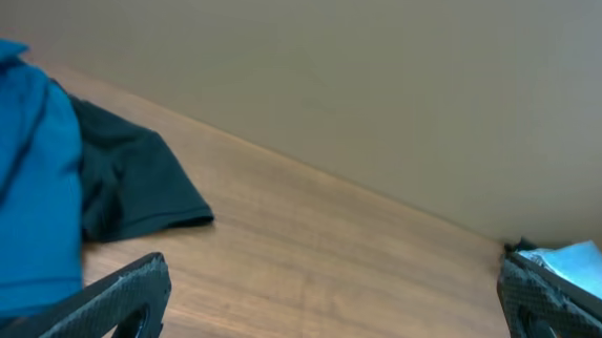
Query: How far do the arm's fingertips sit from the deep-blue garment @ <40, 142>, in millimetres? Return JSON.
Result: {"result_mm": 411}
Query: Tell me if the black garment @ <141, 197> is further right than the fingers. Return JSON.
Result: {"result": false}
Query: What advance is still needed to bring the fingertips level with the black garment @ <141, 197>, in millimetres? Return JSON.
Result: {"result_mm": 246}
